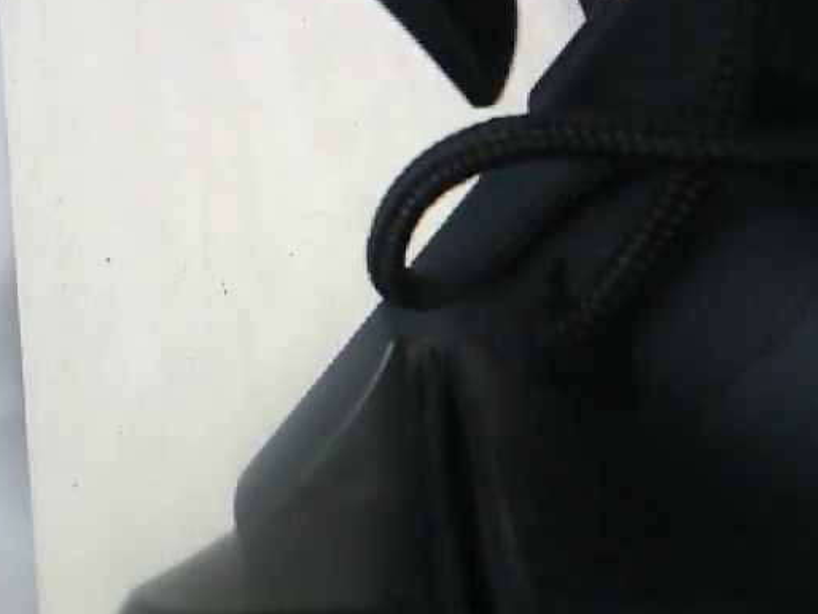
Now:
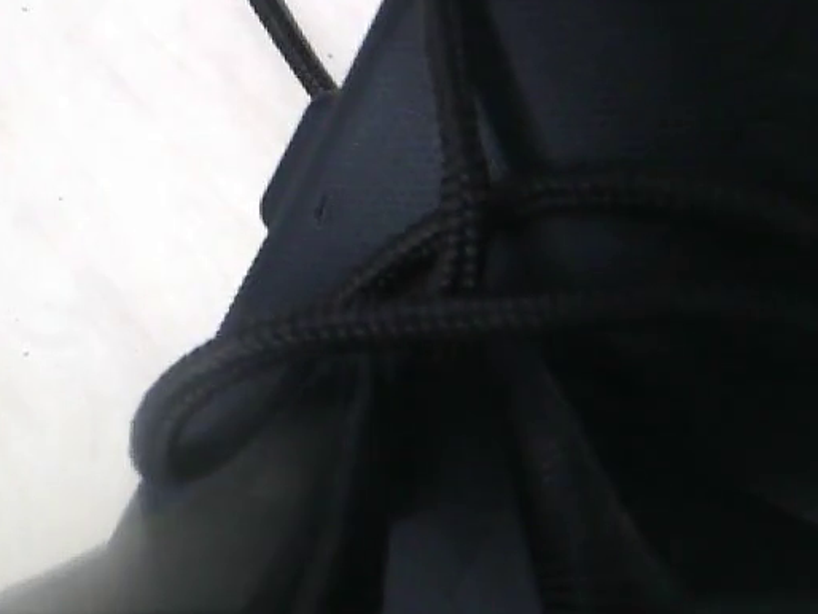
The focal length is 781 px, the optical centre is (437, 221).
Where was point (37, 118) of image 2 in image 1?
[352, 45]
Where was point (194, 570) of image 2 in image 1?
on the gripper
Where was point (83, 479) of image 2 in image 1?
[301, 368]
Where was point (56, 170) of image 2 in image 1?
[354, 91]
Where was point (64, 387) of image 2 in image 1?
[308, 281]
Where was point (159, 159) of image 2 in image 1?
[441, 90]
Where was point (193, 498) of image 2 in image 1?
on the gripper
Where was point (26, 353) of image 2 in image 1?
[287, 247]
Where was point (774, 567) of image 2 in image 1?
on the gripper
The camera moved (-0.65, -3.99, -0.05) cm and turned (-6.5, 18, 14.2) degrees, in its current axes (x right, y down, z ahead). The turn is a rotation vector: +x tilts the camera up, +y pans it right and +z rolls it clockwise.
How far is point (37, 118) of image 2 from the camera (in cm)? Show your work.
Match in image 1: (352, 45)
Lens distortion: small
Without the rotation = (352, 45) rotated by (6.5, -18, -14.2) degrees = (20, -11)
Parallax in y = -11 − 118 = -129 px
Pixels from centre = -11 − 221 = -232 px
Depth = (focal length × move down − pixels from centre × move ahead) / parallax = (781 × (-3.99) − (-232) × (-0.05)) / (-129) = (-3116.19 − 11.6) / (-129) = -3127.79 / (-129) = 24.2 cm
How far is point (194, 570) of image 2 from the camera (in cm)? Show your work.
Match in image 1: it moves with the camera, so can't triangulate
Estimated depth ≈ 5.9 cm
